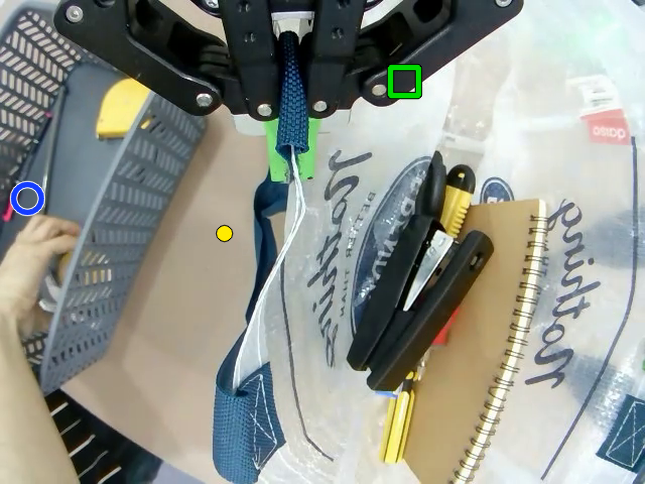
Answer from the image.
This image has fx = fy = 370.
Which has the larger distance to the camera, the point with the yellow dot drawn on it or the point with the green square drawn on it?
point with the yellow dot drawn on it
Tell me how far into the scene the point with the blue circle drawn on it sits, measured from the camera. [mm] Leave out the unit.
356
